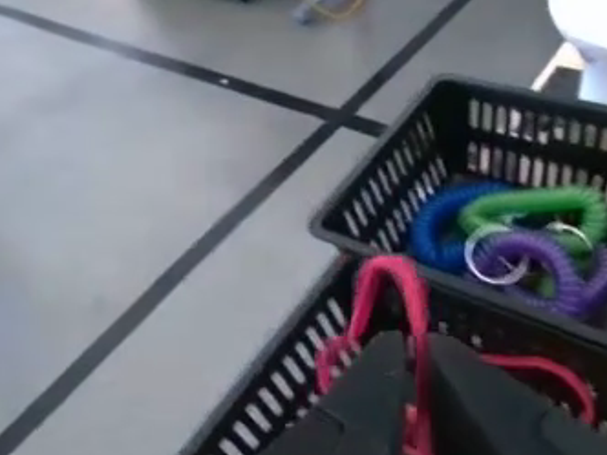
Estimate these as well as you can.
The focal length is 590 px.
Query: Work out how far the spot at 373,154 is from the camera's viewpoint. Reply in plain English.
Result: Relative to the camera, the spot at 373,154 sits at a depth of 0.26 meters.
Query: Please tell me the depth of the spot at 573,437 as seen from the camera. Reply in plain English.
Result: Along the camera's viewing axis, the spot at 573,437 is 0.06 meters out.
Query: I'd like to know which is nearer the camera: the spot at 174,273 or the spot at 229,86. Reply in plain English.
Result: In the comparison between the spot at 174,273 and the spot at 229,86, the closer to the camera is the spot at 174,273.
Query: The spot at 304,408 further away than the spot at 271,130? Yes or no?
Result: No.
Query: how far the spot at 373,154 from the spot at 138,212
Reply in plain English.
Result: A string stretched from the spot at 373,154 to the spot at 138,212 would measure 1.76 meters.
Query: Report the depth value at the spot at 138,212. Reply in plain English.
Result: Along the camera's viewing axis, the spot at 138,212 is 1.93 meters out.
